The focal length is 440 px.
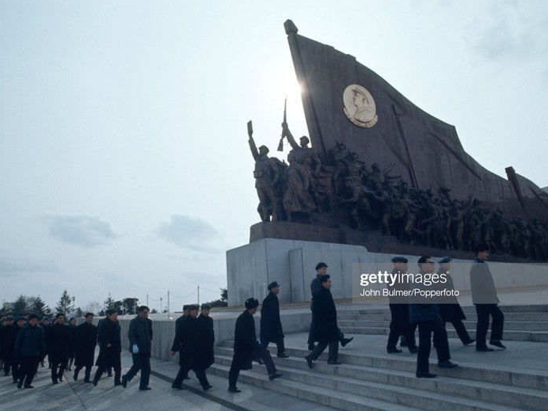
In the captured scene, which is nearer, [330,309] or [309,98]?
[330,309]

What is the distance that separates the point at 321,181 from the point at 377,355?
31.5 ft

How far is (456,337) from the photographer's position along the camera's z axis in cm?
601

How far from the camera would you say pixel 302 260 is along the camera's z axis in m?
12.2

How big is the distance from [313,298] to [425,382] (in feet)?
5.97

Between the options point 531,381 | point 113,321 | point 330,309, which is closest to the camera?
point 531,381

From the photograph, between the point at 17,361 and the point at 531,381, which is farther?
the point at 17,361

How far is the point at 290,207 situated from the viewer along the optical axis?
13.4 m

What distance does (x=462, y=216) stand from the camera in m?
18.1

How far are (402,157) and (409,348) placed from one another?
14572 millimetres

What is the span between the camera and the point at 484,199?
72.8 feet

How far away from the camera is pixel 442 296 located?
4.86 m

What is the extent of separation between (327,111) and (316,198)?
4.03 meters

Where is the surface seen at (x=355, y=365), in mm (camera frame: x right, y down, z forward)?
(968, 1904, 5219)

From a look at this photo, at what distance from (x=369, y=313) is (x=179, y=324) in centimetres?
381

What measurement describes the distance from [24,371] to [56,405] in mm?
2129

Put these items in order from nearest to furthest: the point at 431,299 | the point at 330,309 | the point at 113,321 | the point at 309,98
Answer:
1. the point at 431,299
2. the point at 330,309
3. the point at 113,321
4. the point at 309,98

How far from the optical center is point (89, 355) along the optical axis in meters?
7.59

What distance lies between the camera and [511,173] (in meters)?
24.9

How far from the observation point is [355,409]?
412 centimetres

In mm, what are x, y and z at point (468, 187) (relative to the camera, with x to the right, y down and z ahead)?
(9621, -904, 21582)

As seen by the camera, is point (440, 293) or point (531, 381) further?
point (440, 293)

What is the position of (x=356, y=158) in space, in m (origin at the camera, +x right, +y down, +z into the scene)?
(2.94, -1.66, 15.59)
